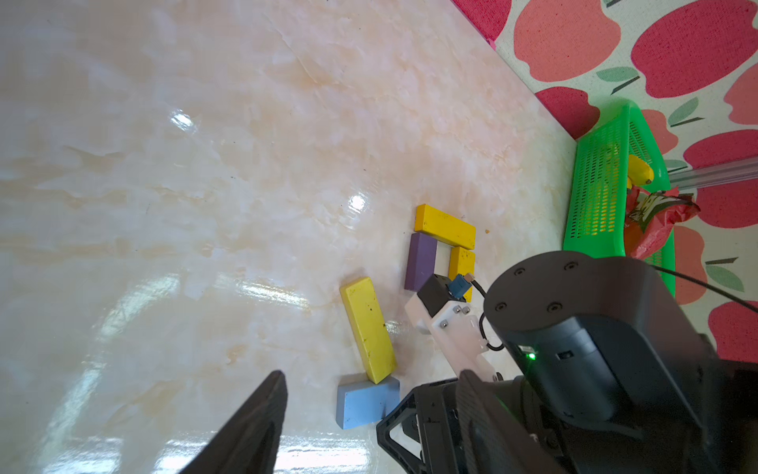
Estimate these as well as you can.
In the actual world, the long yellow block located at (x=359, y=295) is how far from the short yellow block located at (x=462, y=257)? Measure in cm.
roughly 15.0 centimeters
In the actual world, the purple block located at (x=422, y=254) is how far from the short light-blue block located at (x=367, y=400)? Measure in cm.
roughly 14.4 centimeters
check: width of the long yellow block located at (x=359, y=295) < 6 centimeters?
yes
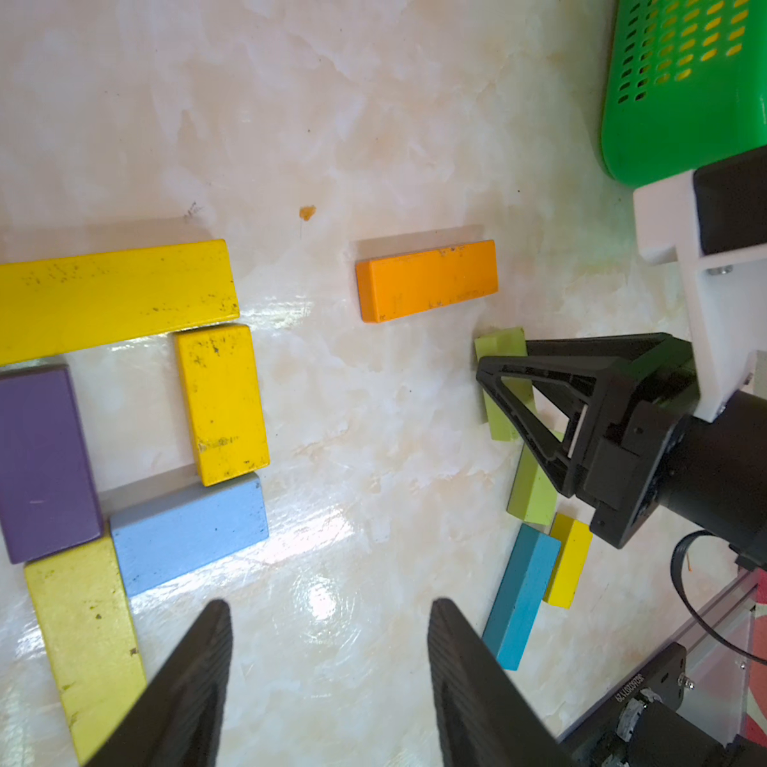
In the actual world, the long yellow block located at (x=32, y=310) is how far from the short yellow block located at (x=215, y=349)? Measure in cm.
roughly 6.1 centimeters
In the actual world, the purple block located at (x=23, y=406) is how far from the light blue block located at (x=172, y=534)? Measure in cm.
roughly 7.0 centimeters
check: width of the light blue block located at (x=172, y=534) < 4.3 centimeters?
yes
